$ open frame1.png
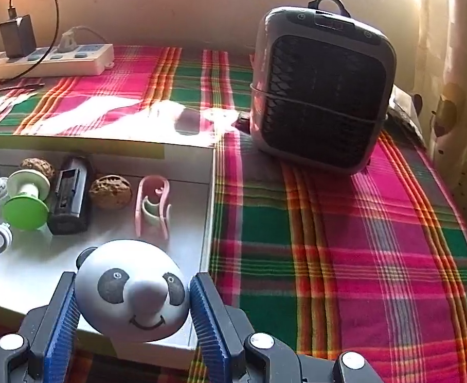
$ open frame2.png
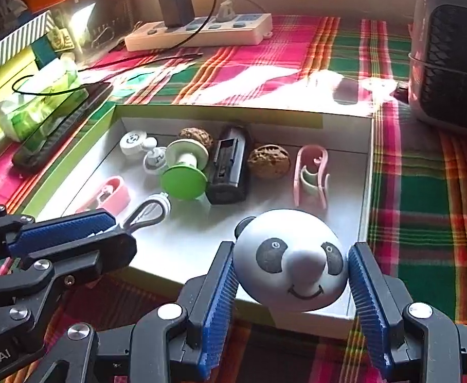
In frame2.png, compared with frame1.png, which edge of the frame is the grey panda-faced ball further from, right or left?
Left.
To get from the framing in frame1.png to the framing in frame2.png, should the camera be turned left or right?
Left.
